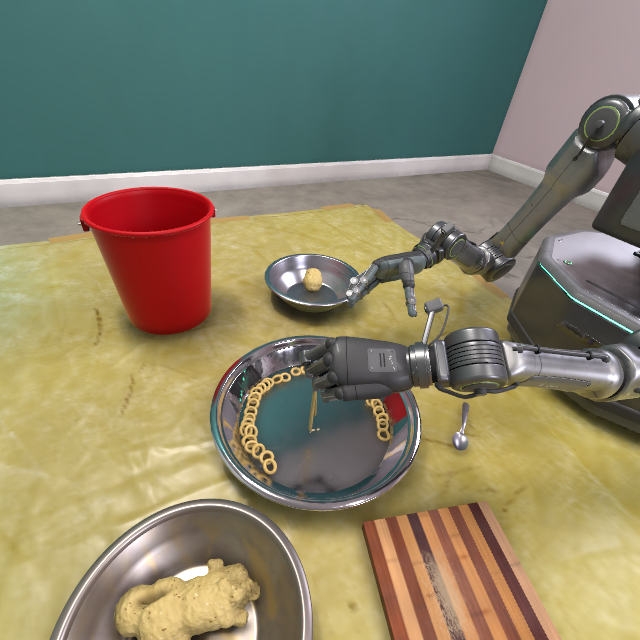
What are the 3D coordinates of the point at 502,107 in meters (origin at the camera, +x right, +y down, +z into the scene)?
(1.166, -1.357, 2.294)

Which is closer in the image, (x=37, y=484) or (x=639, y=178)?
(x=37, y=484)

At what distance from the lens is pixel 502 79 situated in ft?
7.105

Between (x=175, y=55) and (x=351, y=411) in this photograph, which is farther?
(x=175, y=55)

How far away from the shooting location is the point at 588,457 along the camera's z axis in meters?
0.732

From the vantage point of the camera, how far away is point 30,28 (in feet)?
3.781

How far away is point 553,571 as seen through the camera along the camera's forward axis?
0.560 metres

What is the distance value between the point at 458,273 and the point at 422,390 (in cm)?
62.5

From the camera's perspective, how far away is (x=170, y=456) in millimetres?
651

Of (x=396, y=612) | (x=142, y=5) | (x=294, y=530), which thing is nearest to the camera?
(x=396, y=612)

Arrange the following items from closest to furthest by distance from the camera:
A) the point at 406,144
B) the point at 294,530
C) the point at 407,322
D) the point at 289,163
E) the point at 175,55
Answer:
1. the point at 294,530
2. the point at 407,322
3. the point at 175,55
4. the point at 289,163
5. the point at 406,144

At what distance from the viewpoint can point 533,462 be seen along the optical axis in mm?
710

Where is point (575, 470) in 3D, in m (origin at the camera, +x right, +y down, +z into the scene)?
(0.501, 0.295, 0.705)

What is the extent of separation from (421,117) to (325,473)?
2.081 metres

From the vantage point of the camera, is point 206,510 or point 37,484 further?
point 37,484

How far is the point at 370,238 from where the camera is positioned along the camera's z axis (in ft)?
4.779

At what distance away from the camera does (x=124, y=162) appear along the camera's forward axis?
4.875ft

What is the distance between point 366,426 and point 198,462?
32.9 centimetres

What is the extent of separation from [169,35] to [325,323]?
124.7cm

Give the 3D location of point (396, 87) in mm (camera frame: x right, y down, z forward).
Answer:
(398, -1210, 1869)

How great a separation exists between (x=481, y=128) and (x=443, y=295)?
1744 mm

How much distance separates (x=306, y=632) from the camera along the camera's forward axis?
1.398 ft

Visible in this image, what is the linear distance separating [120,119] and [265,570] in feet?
5.259
